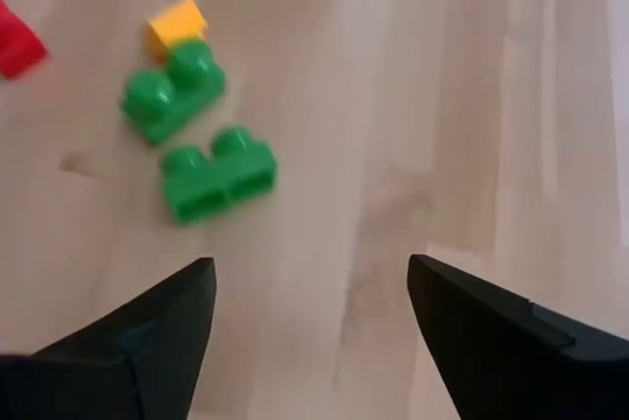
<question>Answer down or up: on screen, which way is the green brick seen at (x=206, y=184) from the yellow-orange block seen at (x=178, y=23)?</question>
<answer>down</answer>
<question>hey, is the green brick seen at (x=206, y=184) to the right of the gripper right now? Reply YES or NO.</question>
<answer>NO</answer>
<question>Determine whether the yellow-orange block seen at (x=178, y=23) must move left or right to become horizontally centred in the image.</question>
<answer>right</answer>
